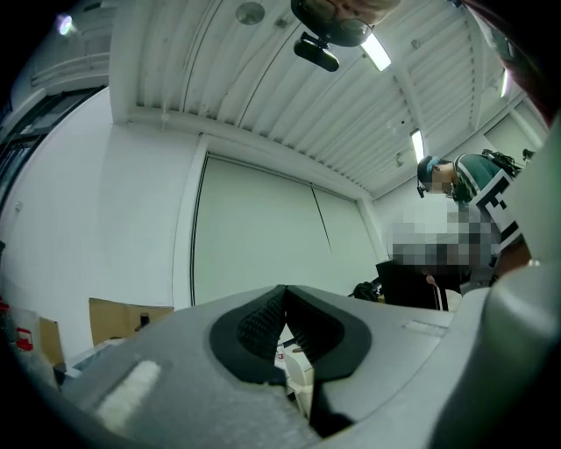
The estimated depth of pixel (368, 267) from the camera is 237.1 centimetres.
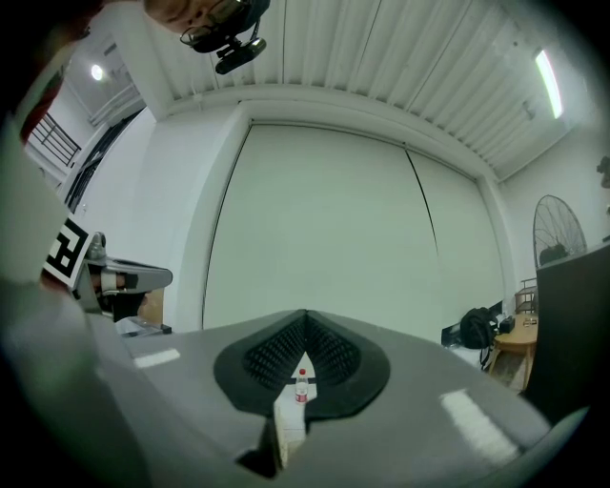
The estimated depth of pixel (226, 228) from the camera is 84.6 centimetres.
